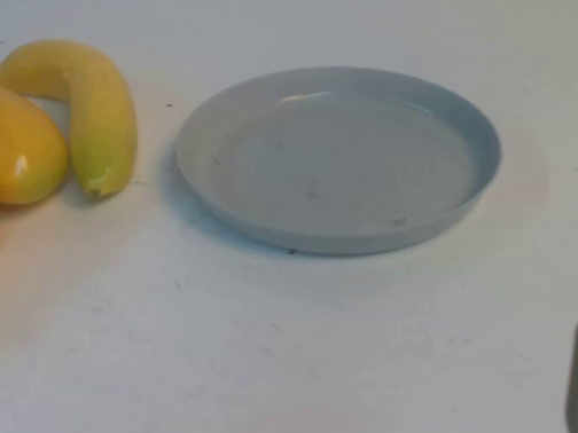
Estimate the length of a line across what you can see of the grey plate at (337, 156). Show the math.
Real size: about 18.8 cm
Edge pixels: (176, 161), (499, 161)
Size in pixels = 499 - 176 = 323 px
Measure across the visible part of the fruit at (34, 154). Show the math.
Real size: about 5.6 cm
Edge pixels: (34, 104), (34, 203)
Size in pixels = 203 - 104 = 99 px
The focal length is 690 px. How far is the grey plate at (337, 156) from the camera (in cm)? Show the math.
Distance = focal length * real size / size in pixels = 690 * 18.8 / 323 = 40.2 cm
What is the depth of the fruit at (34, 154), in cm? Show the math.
Distance = focal length * real size / size in pixels = 690 * 5.6 / 99 = 39.0 cm
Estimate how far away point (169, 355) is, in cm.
30.7
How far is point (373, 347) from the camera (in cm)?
31.4
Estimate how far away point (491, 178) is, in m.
0.40
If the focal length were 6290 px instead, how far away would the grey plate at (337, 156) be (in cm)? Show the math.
Distance = focal length * real size / size in pixels = 6290 * 18.8 / 323 = 366.1 cm
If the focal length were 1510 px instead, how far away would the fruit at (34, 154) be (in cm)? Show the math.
Distance = focal length * real size / size in pixels = 1510 * 5.6 / 99 = 85.4 cm
